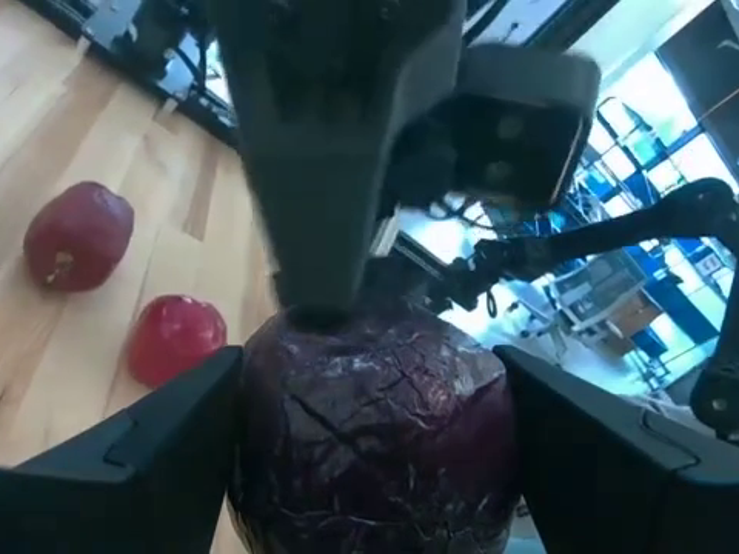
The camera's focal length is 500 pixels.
From the viewpoint of this shot, is the point at (598, 334) under 10000mm away?
A: No
B: Yes
B
What depth does the camera see the point at (33, 273) at?
A: 164mm
B: 306mm
C: 1059mm
D: 569mm
B
closer one? the point at (541, 142) / the point at (499, 519)
A: the point at (541, 142)
B: the point at (499, 519)
B
If you stretched a string from the point at (33, 273) straight to the point at (598, 334), how long would it be?
A: 10308mm
B: 5095mm
B
Depth-wise, which is further back, the point at (665, 342) or the point at (267, 177)?
A: the point at (665, 342)
B: the point at (267, 177)
A
How far do you reckon the point at (665, 342) is from the point at (541, 142)?
A: 5189mm
B: 9088mm
A
